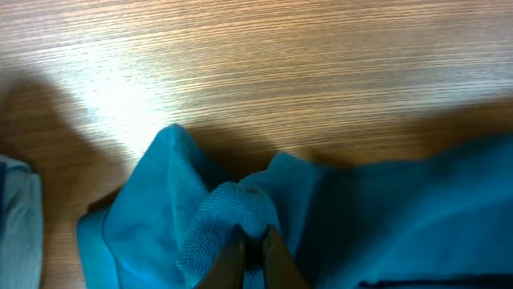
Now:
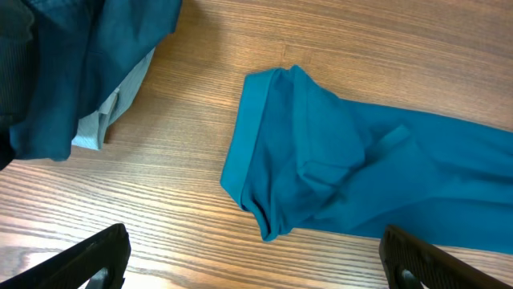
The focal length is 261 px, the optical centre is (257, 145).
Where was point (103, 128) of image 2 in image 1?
out of view
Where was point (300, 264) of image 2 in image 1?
out of view
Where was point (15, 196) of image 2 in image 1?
out of view
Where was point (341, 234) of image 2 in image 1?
out of view
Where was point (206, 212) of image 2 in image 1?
out of view
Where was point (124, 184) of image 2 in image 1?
out of view
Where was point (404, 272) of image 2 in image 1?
on the gripper
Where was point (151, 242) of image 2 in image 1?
out of view
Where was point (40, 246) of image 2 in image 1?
out of view
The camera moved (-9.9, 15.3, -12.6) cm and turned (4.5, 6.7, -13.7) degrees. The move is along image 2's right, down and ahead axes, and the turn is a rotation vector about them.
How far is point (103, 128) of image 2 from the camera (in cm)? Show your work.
Same point in image 1: out of view, so can't triangulate
Estimated depth: about 31.2 cm
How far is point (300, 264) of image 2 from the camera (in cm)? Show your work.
Same point in image 1: out of view, so can't triangulate
Estimated depth: about 37.1 cm
